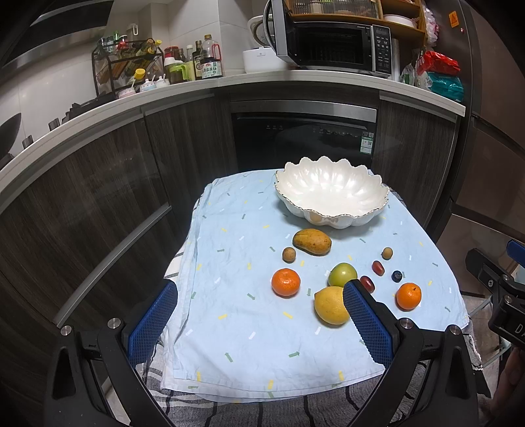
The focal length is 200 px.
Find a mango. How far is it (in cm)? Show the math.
Position in the image: (312, 242)
Endpoints: (295, 233), (330, 250)
Size in pixels = √((330 − 295)² + (250 − 233)²) = 39 px
Real size ≈ 7.6 cm
Depth = focal length × real size / size in pixels = 200 × 7.6 / 39 = 39.0 cm
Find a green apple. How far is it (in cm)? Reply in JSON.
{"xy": [342, 274], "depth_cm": 28.6}
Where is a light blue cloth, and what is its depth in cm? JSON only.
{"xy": [249, 328], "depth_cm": 27.1}
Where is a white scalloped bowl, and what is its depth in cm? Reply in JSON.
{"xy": [331, 192], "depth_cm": 52.8}
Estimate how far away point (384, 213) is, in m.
0.45
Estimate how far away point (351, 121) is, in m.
0.59
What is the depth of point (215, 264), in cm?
37.2
